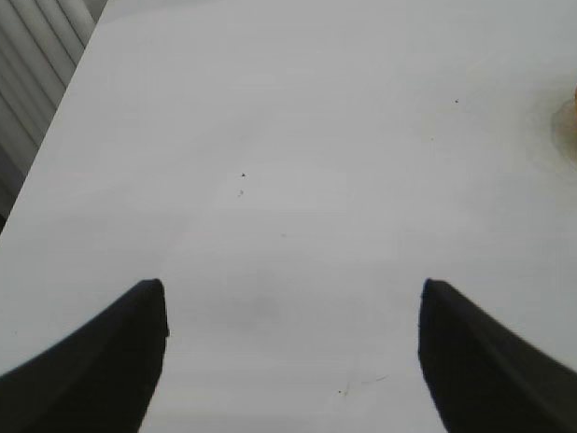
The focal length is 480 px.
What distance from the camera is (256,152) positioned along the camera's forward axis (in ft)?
1.49

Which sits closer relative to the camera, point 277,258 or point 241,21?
point 277,258

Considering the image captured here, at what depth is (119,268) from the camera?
394 mm

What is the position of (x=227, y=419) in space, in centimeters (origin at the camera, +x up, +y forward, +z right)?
(-13.6, 32.8, -4.1)

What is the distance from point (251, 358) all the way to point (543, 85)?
39.2 cm

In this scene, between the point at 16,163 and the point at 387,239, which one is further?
the point at 16,163

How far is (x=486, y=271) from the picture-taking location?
374 mm

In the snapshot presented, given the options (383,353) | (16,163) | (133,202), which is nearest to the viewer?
(383,353)

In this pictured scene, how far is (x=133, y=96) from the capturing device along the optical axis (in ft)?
1.66

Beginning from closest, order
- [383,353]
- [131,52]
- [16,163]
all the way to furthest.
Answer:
[383,353] → [131,52] → [16,163]

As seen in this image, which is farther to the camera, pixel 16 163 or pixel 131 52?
pixel 16 163

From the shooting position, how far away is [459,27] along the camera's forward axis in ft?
1.78

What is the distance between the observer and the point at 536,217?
15.68 inches

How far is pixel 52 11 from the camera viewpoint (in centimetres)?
67.0

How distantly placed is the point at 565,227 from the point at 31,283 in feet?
1.41

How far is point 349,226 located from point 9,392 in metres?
0.34

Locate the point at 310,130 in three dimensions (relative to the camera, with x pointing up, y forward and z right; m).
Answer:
(0.084, 0.468, 0.021)

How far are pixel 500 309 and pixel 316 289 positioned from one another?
0.444ft

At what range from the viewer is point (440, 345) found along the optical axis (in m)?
0.11

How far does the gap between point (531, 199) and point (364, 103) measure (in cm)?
18.0

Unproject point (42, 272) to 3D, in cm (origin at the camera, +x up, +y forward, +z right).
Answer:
(-4.6, 39.6, -19.9)

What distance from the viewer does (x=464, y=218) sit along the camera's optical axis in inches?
15.83

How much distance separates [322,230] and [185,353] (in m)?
0.14
